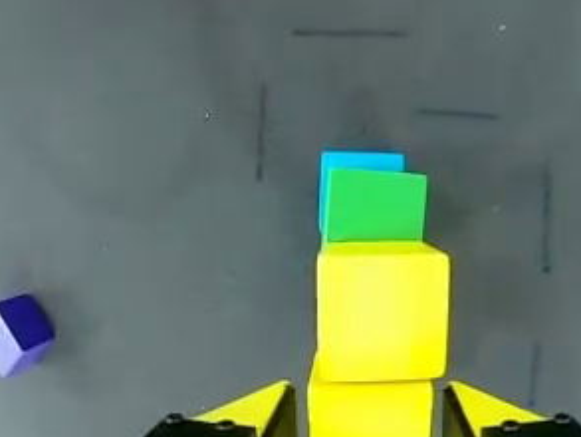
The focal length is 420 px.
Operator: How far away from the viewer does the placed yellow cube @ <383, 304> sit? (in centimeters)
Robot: 8.7
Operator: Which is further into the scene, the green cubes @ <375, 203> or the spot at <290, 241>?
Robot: spot at <290, 241>
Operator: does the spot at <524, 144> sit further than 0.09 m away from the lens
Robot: Yep
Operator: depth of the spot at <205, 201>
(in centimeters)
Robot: 18.5
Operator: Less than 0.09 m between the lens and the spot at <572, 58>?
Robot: Nope
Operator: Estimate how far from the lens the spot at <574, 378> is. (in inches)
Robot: 6.2
